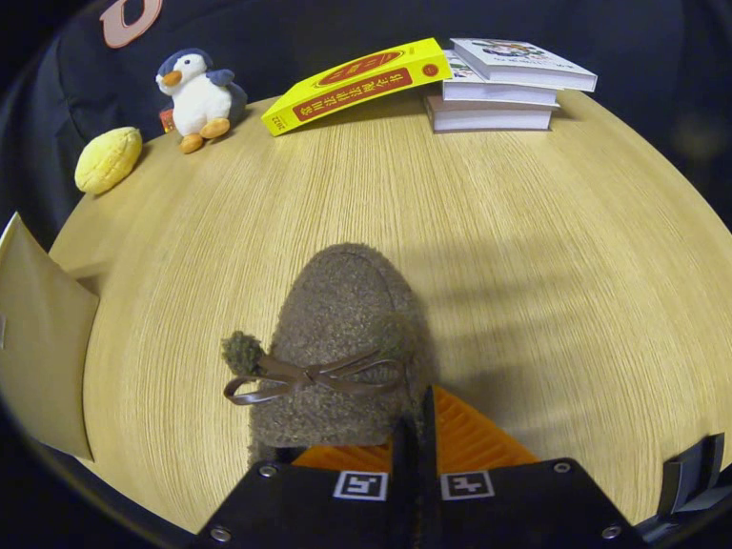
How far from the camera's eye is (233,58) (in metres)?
0.489

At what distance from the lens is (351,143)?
1.110 ft

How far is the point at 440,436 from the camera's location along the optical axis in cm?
10.0

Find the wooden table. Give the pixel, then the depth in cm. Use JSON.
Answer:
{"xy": [557, 223], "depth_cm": 22.5}

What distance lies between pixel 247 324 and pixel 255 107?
506mm

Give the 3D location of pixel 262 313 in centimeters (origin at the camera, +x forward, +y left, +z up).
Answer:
(22.8, 7.9, -3.4)

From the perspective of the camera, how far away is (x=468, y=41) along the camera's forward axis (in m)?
0.356

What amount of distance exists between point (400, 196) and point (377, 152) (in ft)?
0.295

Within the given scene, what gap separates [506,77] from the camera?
263mm

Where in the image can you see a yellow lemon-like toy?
(109, 159)

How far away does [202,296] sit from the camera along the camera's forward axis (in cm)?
24.9

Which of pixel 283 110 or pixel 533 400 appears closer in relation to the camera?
pixel 533 400

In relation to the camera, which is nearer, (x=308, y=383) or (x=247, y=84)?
(x=308, y=383)

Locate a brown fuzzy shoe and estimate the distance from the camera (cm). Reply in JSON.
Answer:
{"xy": [342, 337], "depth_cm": 13.2}

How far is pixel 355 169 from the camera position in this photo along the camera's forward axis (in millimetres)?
306

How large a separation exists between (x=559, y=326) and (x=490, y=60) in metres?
0.342

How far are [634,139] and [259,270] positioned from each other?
511 mm

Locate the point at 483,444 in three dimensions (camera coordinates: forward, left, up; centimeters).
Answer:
(9.0, -3.9, -7.0)

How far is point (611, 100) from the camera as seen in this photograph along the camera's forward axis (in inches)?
16.91

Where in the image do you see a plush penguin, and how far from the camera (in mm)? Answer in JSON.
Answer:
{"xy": [199, 99], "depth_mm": 381}

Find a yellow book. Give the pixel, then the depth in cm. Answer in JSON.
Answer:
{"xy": [356, 85], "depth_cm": 31.3}

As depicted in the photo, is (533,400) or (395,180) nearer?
(533,400)
